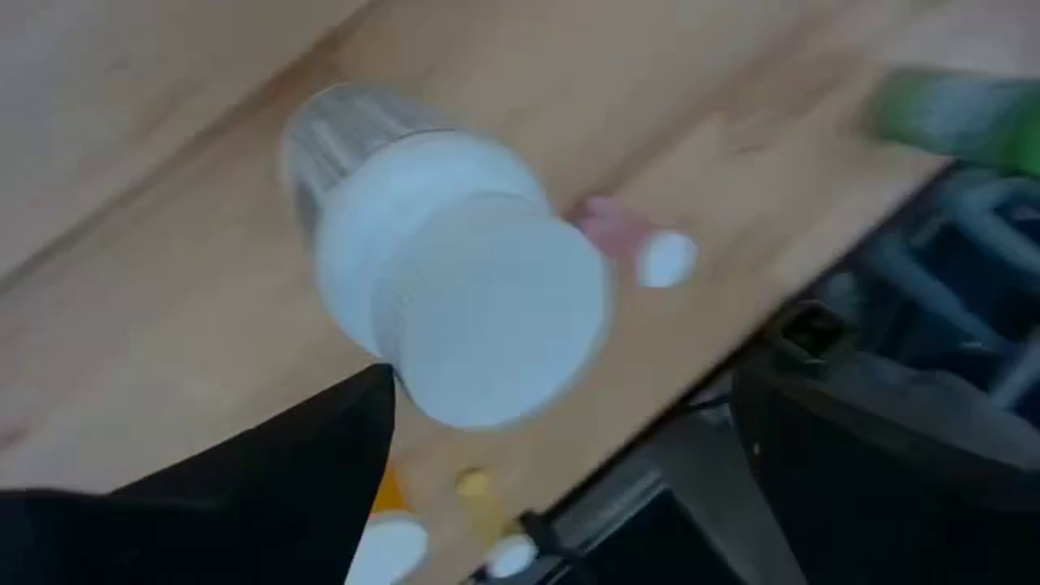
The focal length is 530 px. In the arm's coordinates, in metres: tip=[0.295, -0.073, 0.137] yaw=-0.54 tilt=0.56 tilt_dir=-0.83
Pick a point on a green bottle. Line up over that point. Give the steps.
Green bottle: at (962, 114)
Where the gripper would land: (542, 362)
Error right in the picture ≈ 0.333 m
Error up in the picture ≈ 0.015 m
Picture right, in the arm's axes = (cos(yaw), sin(yaw)) = (cos(-0.54), sin(-0.54)) = (0.858, -0.514)
Picture up, in the arm's axes = (-sin(yaw), cos(yaw)) = (0.514, 0.858)
Move = error right × picture right + error up × picture up = 0.333 × (0.858, -0.514) + 0.015 × (0.514, 0.858) = (0.293, -0.158) m
Goal = tip + move = (0.295, -0.073) + (0.293, -0.158) = (0.588, -0.231) m
Length of the move = √(0.293² + (-0.158)²) = 0.333 m
Lined up before the move (within 0.02 m)? 0.333 ≥ 0.02, so no
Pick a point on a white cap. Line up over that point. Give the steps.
White cap: at (667, 260)
Where the gripper would land: (542, 362)
Error right in the picture ≈ 0.108 m
Error up in the picture ≈ -0.027 m (as if seen from straight overhead; perspective puts the point's pixel above the landing spot)
Picture right, in the arm's axes = (cos(yaw), sin(yaw)) = (cos(-0.54), sin(-0.54)) = (0.858, -0.514)
Picture up, in the arm's axes = (-sin(yaw), cos(yaw)) = (0.514, 0.858)
Move = error right × picture right + error up × picture up = 0.108 × (0.858, -0.514) + (-0.027) × (0.514, 0.858) = (0.079, -0.079) m
Goal = tip + move = (0.295, -0.073) + (0.079, -0.079) = (0.374, -0.152) m
Length of the move = √(0.079² + (-0.079)²) = 0.112 m
Lined up before the move (within 0.02 m)? 0.112 ≥ 0.02, so no
